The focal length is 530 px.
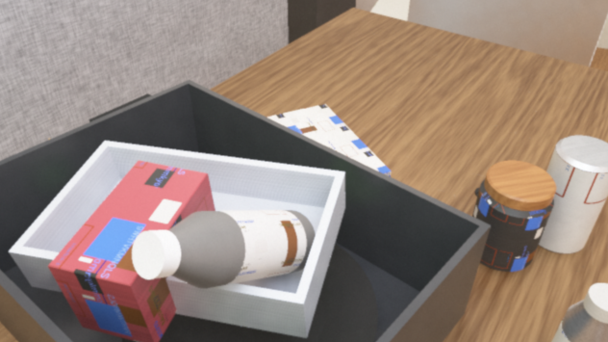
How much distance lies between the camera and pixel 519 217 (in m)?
0.512

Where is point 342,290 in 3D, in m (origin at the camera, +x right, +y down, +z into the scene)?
(0.039, 0.119, 0.523)

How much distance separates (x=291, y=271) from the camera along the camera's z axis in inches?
17.18

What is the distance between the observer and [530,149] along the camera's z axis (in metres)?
0.755

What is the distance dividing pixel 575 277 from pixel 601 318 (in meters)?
0.177

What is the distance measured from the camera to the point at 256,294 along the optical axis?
392 millimetres

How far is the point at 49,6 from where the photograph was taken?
0.827 m

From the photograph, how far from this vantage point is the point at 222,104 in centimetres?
62.5

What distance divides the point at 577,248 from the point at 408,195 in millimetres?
237

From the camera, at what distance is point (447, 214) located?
46.6 cm

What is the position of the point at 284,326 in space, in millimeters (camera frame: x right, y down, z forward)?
(-15, 121, 409)

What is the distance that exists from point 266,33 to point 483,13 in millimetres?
617

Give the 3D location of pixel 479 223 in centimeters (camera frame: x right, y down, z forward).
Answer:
(15.2, 4.5, 45.1)

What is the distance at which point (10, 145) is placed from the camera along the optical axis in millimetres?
846

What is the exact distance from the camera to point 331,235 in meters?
0.463

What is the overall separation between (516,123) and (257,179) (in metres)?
0.484
